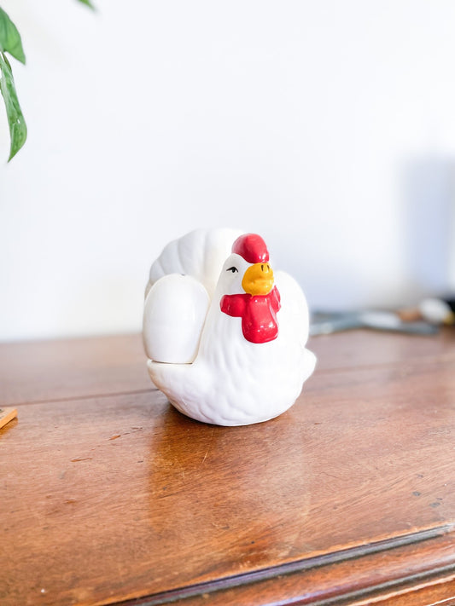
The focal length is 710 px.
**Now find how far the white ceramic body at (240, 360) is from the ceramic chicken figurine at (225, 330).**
2.4 centimetres or so.

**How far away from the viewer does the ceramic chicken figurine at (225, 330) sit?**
Roughly 50.8 centimetres.

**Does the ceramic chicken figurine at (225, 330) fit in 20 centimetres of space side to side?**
yes

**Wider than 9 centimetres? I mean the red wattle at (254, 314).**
no

